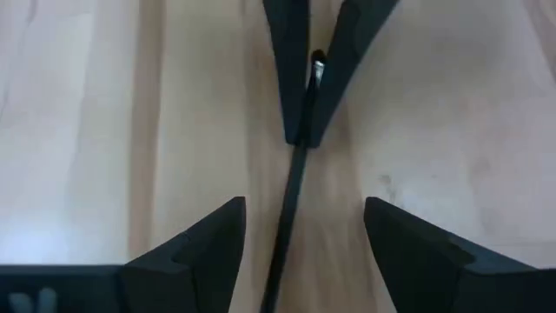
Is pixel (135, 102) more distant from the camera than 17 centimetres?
No.
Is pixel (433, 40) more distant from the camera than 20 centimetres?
No.
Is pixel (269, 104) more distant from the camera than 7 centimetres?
Yes.
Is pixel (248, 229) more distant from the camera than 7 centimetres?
Yes.
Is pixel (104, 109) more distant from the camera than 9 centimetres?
Yes.
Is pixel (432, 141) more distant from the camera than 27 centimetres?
No.
